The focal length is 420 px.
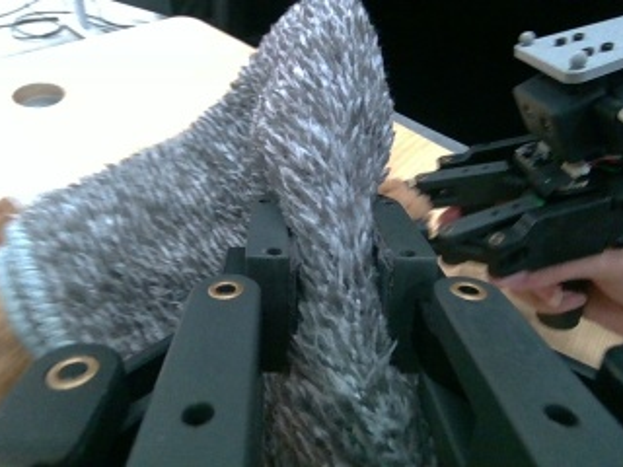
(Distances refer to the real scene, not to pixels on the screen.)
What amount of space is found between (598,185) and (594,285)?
0.222 feet

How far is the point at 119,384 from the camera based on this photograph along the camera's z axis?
0.059 m

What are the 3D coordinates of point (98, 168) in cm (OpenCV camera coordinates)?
(-17.5, -5.3, 33.6)

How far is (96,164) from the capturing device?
0.340 metres

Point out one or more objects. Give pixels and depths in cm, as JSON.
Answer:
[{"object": "grey knit", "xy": [320, 195], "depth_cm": 9.2}]

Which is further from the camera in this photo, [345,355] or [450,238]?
[450,238]

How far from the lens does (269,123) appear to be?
0.102 meters

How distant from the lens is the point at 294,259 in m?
0.088

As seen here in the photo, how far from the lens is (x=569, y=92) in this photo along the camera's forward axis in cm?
17.9

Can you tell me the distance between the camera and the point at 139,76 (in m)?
0.445

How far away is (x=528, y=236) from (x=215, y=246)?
0.133 m

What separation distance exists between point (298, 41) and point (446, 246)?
123 mm

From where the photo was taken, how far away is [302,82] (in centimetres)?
10.2

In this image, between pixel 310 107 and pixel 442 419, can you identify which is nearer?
pixel 442 419

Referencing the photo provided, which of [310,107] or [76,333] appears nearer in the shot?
[310,107]

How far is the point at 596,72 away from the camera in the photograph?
169mm

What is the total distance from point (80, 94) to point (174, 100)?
0.296 ft

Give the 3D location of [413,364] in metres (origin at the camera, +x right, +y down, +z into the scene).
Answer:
(0.020, 0.026, 0.086)
